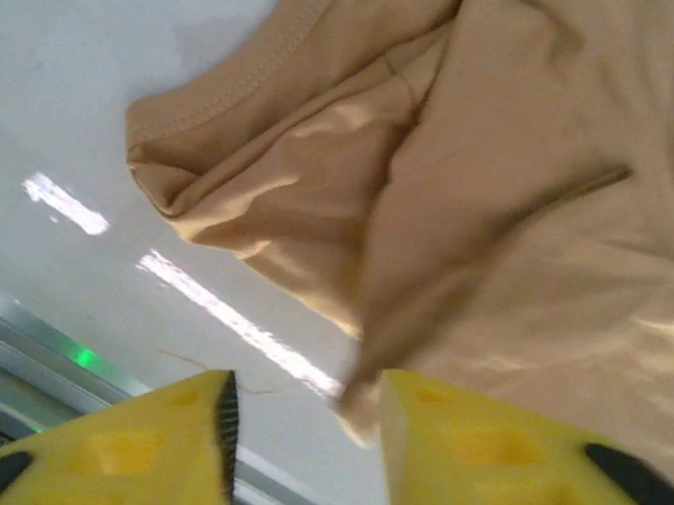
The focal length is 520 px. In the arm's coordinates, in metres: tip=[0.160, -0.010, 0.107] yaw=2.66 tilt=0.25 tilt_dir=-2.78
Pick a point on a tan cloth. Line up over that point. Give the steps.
Tan cloth: at (456, 145)
Where the gripper would land: (264, 247)
Error right in the image ≈ 0.070 m
Error up in the image ≈ 0.031 m
Image right, in the arm's axes = (cos(yaw), sin(yaw)) = (cos(2.66), sin(2.66)) = (-0.886, 0.463)
Image up, in the arm's axes = (-sin(yaw), cos(yaw)) = (-0.463, -0.886)
Move = error right · image right + error up · image up = 0.070 · (-0.886, 0.463) + 0.031 · (-0.463, -0.886) = (-0.076, 0.005) m
Target = tip + move = (0.160, -0.010) + (-0.076, 0.005) = (0.084, -0.005) m
Length of the move = √((-0.076)² + 0.005²) = 0.076 m
Lined up already (within 0.02 m)? 0.076 ≥ 0.02, so no
